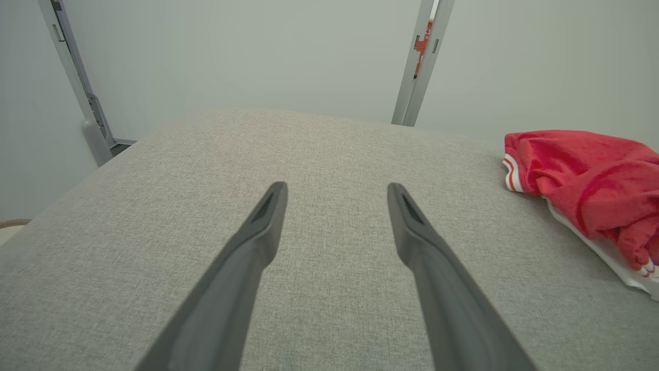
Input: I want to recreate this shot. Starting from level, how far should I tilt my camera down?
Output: Approx. 41°
